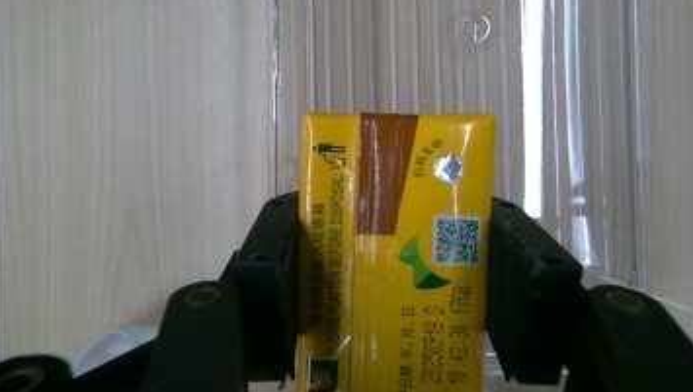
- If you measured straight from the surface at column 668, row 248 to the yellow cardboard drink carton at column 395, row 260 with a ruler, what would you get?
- Around 18 cm.
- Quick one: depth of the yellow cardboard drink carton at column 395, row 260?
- Around 8 cm.
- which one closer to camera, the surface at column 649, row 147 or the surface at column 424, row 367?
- The surface at column 424, row 367.
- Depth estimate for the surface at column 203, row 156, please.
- Around 20 cm.
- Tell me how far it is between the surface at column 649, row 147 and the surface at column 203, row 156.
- Around 21 cm.
